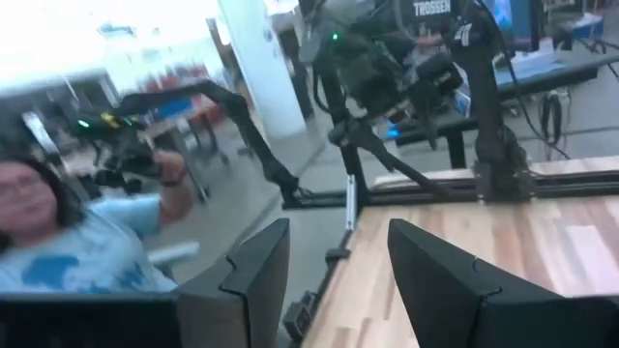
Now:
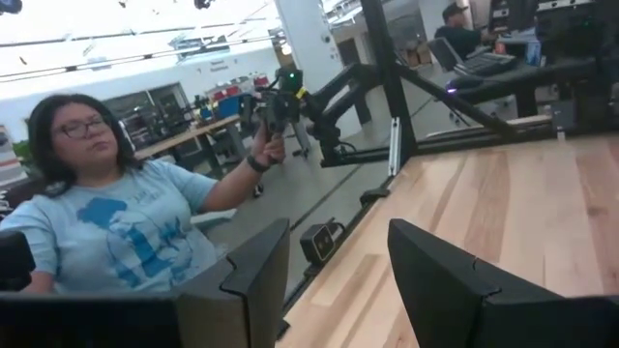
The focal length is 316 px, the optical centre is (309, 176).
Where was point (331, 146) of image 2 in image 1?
[290, 190]
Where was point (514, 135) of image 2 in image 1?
[446, 197]
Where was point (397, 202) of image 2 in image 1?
[358, 264]
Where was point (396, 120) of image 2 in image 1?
[351, 177]
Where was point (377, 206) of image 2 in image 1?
[341, 269]
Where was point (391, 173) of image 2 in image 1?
[349, 227]
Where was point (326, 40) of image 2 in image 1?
[268, 36]
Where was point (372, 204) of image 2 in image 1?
[336, 266]
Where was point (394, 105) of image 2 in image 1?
[348, 163]
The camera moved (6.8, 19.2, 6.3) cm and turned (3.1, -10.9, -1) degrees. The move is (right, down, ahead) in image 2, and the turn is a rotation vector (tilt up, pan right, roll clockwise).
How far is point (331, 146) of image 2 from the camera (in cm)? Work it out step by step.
In image 1: (290, 190)
Lens distortion: small
Corrected for the turn = (290, 190) rotated by (-3.1, 10.9, 1) degrees = (350, 208)
Shift in y = 208 - 146 = 62 px
Pixels from centre = 208 - 176 = 32 px
Depth = (focal length * move down - pixels from centre * move ahead) / shift = (316 * 19.2 - 32 * 6.3) / 62 = (6067.2 - 201.6) / 62 = 5865.6 / 62 = 94.6 cm
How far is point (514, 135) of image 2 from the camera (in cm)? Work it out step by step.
In image 1: (446, 197)
Lens distortion: small
Corrected for the turn = (446, 197) rotated by (-3.1, 10.9, 1) degrees = (525, 221)
Shift in y = 221 - 135 = 86 px
Pixels from centre = 221 - 176 = 45 px
Depth = (focal length * move down - pixels from centre * move ahead) / shift = (316 * 19.2 - 45 * 6.3) / 86 = (6067.2 - 283.5) / 86 = 5783.7 / 86 = 67.3 cm
